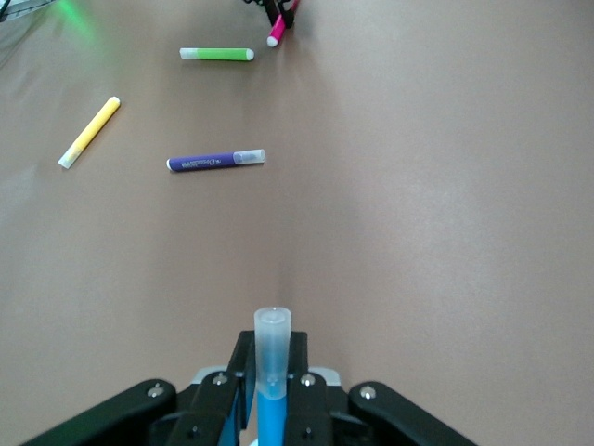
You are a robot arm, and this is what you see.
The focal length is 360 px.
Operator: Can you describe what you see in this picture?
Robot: A black gripper holds a bright blue marker upright, while yellow, green, purple-blue and pink markers are farther away, the pink one beside another black device at the top edge.
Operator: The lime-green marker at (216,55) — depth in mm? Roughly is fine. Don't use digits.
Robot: five hundred thirty-two millimetres
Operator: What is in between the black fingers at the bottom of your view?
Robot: A bright blue marker
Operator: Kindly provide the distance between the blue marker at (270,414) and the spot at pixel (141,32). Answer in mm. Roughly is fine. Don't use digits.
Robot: seven hundred one millimetres
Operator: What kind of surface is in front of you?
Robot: It is a plain, smooth, brownish-beige surface with a slight sheen.
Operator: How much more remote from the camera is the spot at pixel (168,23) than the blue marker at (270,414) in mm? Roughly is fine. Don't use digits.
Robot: four hundred seventy-seven millimetres
